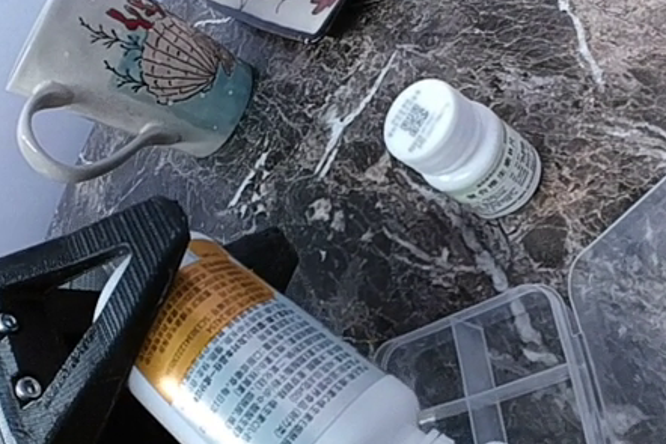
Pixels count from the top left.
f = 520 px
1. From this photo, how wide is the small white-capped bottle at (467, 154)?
About 2.7 centimetres across.
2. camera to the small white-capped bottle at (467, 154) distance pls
It's roughly 13.9 centimetres from the lens.
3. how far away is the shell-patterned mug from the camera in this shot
Roughly 24.7 centimetres.
